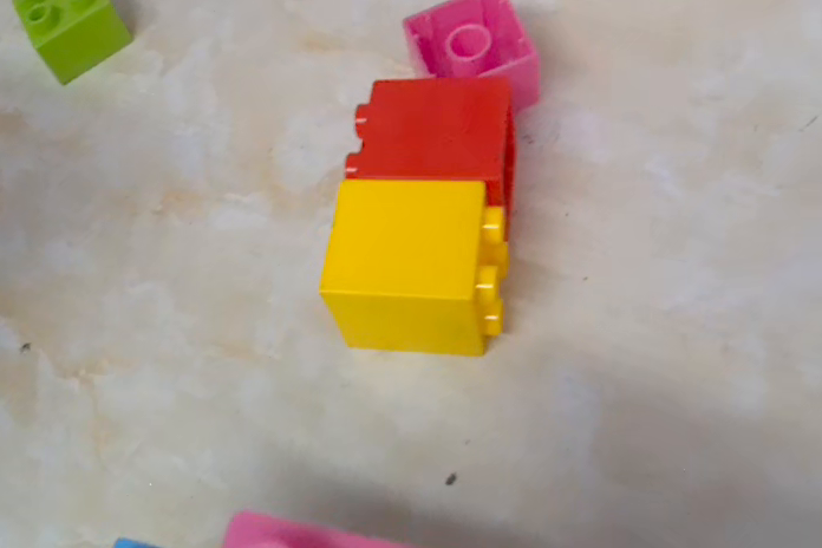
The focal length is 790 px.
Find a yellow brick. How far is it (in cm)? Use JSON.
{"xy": [412, 267], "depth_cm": 19.6}
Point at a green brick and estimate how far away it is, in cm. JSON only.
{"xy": [73, 25], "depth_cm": 28.7}
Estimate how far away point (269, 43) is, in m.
0.286
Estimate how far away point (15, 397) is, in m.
0.244
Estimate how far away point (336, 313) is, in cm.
20.7
